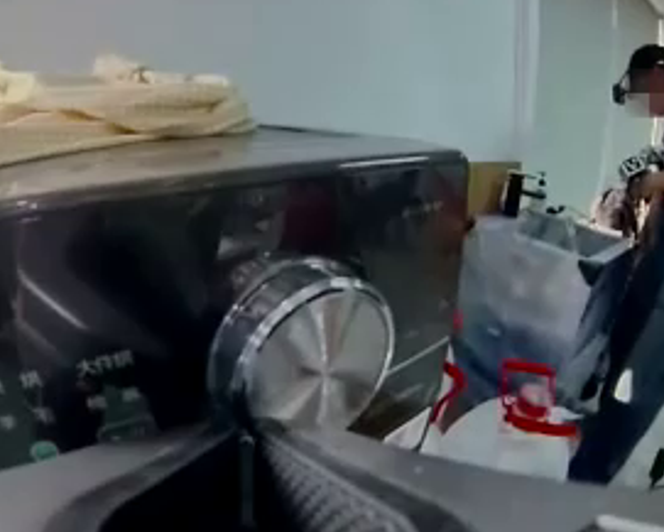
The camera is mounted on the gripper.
Query: Estimate depth: the dial. I need it in inches.
Result: 5 in
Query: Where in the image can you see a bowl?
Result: Can't see any bowl
